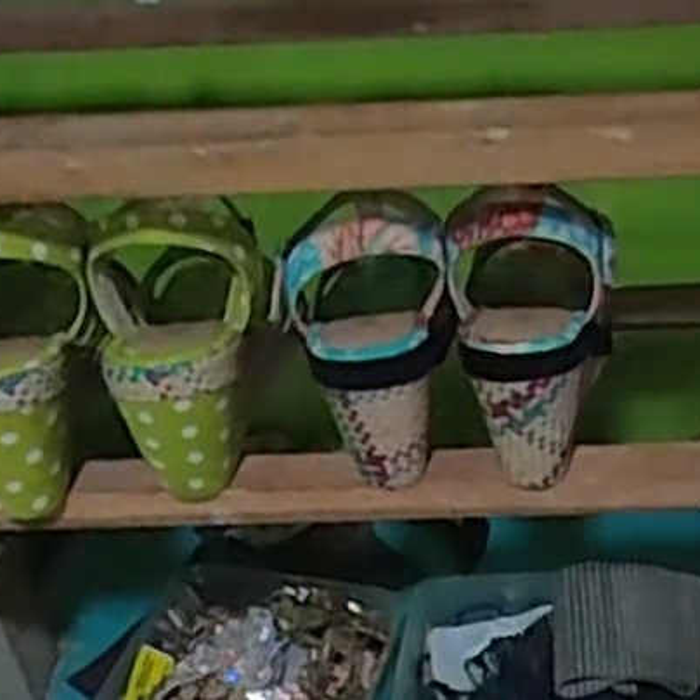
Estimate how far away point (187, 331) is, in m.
0.554
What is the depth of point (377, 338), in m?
0.550
